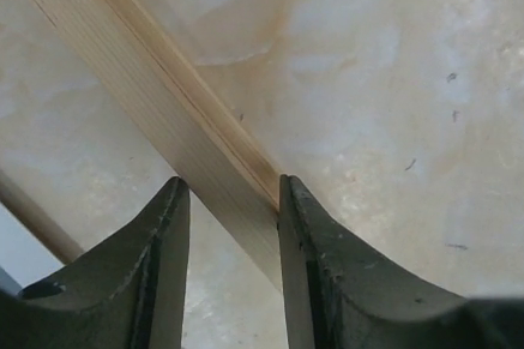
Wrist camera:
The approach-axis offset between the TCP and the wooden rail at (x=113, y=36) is 25 millimeters.
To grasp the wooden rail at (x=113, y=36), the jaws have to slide left.
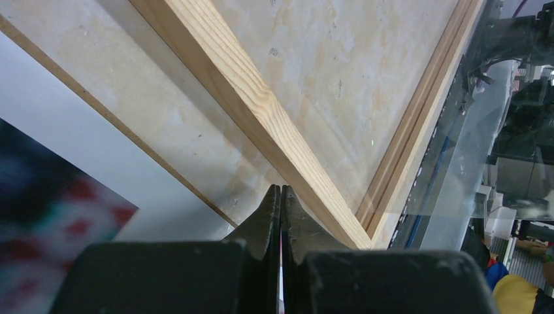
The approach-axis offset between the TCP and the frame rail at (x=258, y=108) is 12 millimeters.
